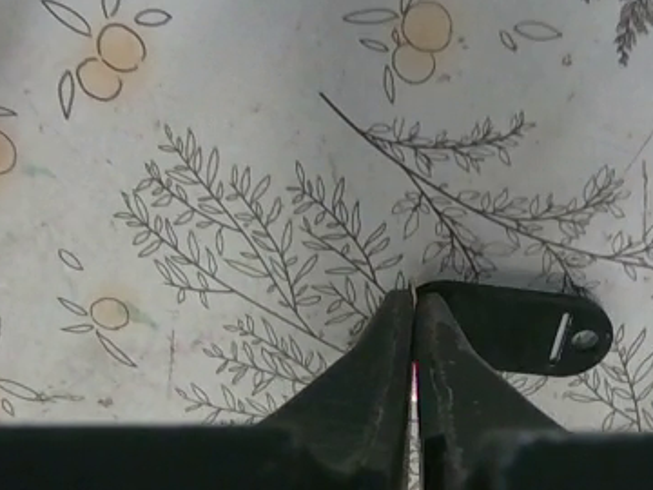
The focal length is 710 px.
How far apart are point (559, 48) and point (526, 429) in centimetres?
8.6

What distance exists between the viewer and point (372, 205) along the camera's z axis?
151 mm

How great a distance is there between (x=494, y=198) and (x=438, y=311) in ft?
0.105

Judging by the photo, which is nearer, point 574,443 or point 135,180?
point 574,443

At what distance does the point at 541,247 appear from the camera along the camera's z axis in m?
0.150

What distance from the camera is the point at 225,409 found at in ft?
0.561

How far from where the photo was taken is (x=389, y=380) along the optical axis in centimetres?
9.6

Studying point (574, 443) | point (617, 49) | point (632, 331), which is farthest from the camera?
point (632, 331)

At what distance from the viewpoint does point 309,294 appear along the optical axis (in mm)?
159

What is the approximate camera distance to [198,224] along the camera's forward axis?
15.6 cm

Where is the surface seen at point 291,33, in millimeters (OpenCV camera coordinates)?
(-7, -41, 140)

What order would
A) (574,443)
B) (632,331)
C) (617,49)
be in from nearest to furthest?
(574,443)
(617,49)
(632,331)

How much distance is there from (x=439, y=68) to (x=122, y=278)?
0.082 metres

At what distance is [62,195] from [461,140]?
84 mm

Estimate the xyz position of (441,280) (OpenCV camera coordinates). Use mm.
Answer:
(25, 8, 155)

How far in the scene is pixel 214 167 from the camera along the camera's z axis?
151mm

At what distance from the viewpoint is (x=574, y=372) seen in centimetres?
15.6

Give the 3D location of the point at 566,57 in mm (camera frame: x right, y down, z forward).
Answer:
(48, -38, 136)

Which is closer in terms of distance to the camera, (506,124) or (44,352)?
(506,124)

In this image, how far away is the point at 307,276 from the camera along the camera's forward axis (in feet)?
0.517

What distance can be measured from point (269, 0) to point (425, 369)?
0.079 metres

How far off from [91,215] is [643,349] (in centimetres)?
12.6
